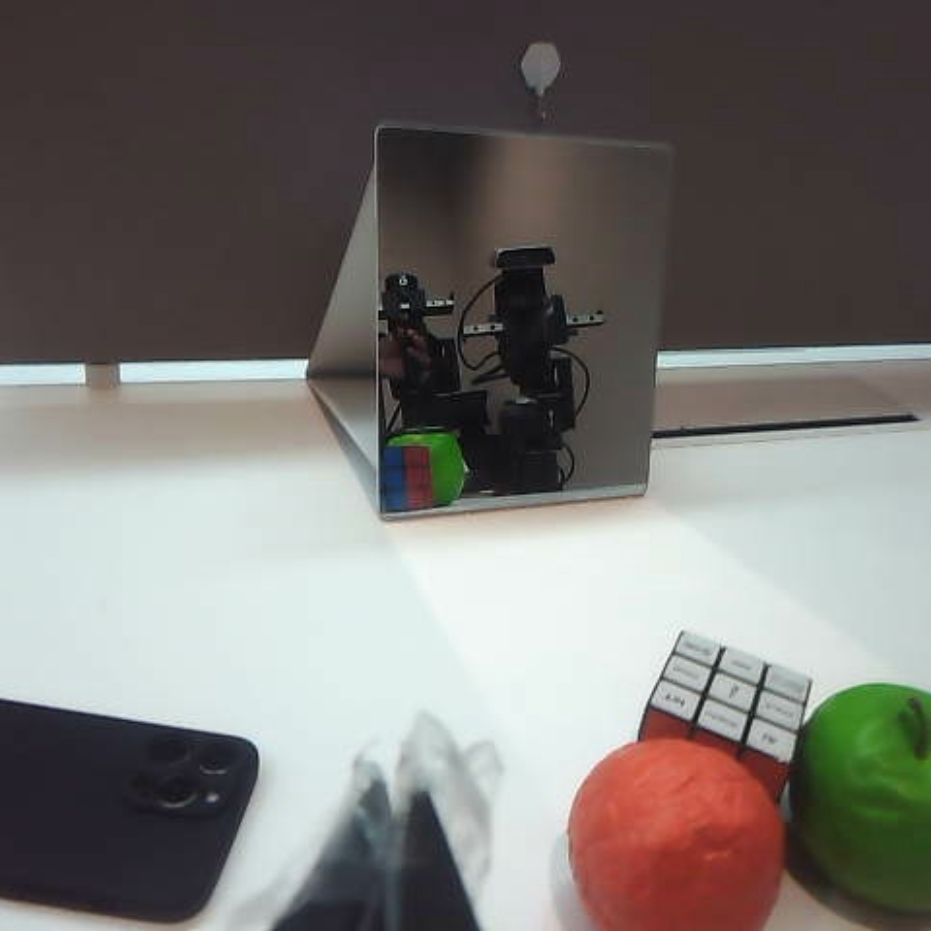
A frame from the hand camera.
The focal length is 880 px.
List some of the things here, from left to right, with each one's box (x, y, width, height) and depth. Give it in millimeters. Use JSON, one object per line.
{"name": "rectangular mirror", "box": [310, 126, 361, 390], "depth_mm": 547}
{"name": "dark gray panel", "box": [376, 126, 297, 372], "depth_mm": 515}
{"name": "rubik's cube", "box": [380, 446, 54, 64], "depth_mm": 543}
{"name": "red ball", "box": [568, 739, 216, 192], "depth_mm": 282}
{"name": "rubik's cube", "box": [638, 632, 173, 167], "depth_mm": 354}

